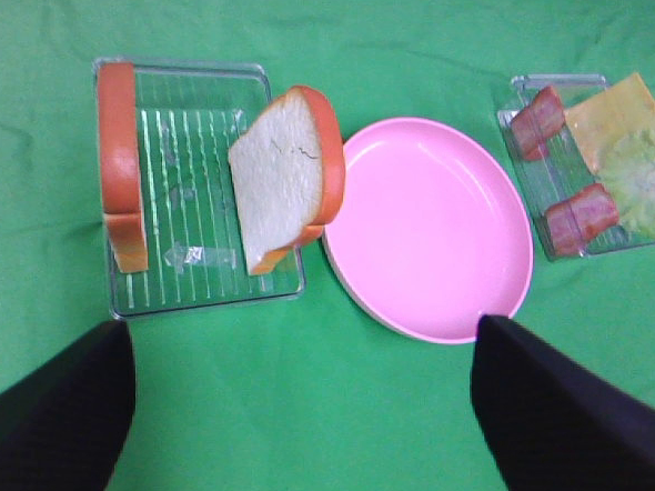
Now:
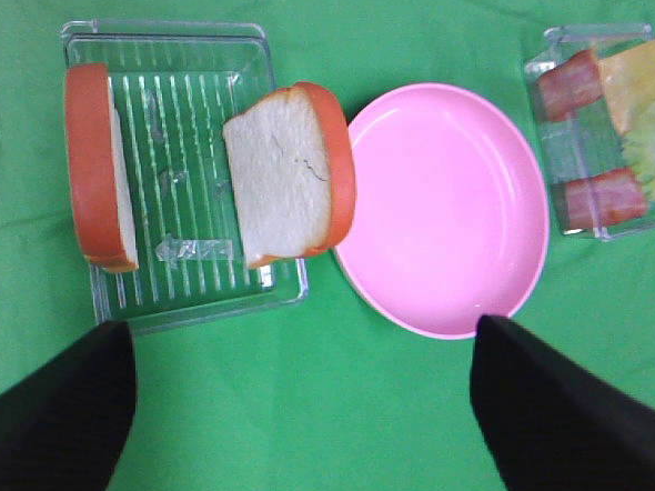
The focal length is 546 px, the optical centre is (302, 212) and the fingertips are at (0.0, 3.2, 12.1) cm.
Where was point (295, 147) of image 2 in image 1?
[291, 141]
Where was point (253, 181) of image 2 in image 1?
[255, 189]
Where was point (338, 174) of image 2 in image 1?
[328, 152]
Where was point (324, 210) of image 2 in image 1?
[317, 184]
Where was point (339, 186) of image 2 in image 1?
[330, 162]
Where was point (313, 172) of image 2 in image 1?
[307, 155]
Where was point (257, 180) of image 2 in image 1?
[258, 187]
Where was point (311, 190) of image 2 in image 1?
[305, 172]
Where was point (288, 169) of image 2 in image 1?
[285, 163]
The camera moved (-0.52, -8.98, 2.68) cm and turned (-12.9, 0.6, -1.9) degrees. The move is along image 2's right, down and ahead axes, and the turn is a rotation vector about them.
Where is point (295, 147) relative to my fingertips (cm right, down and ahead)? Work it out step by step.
Same point in image 1: (291, 141)
Lens distortion: small
With the camera's turn undone = (291, 141) rotated by (12.9, -0.6, 1.9) degrees = (289, 9)
Disparity in y = 9 − 147 = -138 px
Pixels from centre = 9 − 212 = -203 px
Depth = (focal length × move down − pixels from centre × move ahead) ÷ disparity = (546 × (-8.98) − (-203) × 2.68) ÷ (-138) = (-4903.08 − (-544.04)) ÷ (-138) = -4359.04 ÷ (-138) = 31.6 cm
Right of the camera = (x − centre x) × depth ÷ focal length = (295 − 302) × 31.6 ÷ 546 = -0.4 cm
Down from the camera = (y − centre y) × depth ÷ focal length = (147 − 212) × 31.6 ÷ 546 = -3.8 cm
From the fingertips = (right, down, depth) − fingertips = (-0.4, -3.8, 31.6) − (0.0, 3.2, 12.1) = (-0.4, -7.0, 19.5) cm
Would the fingertips close on that exact spot? no
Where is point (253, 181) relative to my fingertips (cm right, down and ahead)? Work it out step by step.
Same point in image 1: (255, 189)
Lens distortion: small
With the camera's turn undone = (255, 189) rotated by (12.9, -0.6, 1.9) degrees = (250, 61)
Disparity in y = 61 − 181 = -120 px
Pixels from centre = 61 − 212 = -151 px
Depth = (focal length × move down − pixels from centre × move ahead) ÷ disparity = (546 × (-8.98) − (-151) × 2.68) ÷ (-120) = (-4903.08 − (-404.68)) ÷ (-120) = -4498.4 ÷ (-120) = 37.5 cm
Right of the camera = (x − centre x) × depth ÷ focal length = (253 − 302) × 37.5 ÷ 546 = -3.4 cm
Down from the camera = (y − centre y) × depth ÷ focal length = (181 − 212) × 37.5 ÷ 546 = -2.1 cm
From the fingertips = (right, down, depth) − fingertips = (-3.4, -2.1, 37.5) − (0.0, 3.2, 12.1) = (-3.4, -5.3, 25.4) cm
Would the fingertips close on that exact spot? no
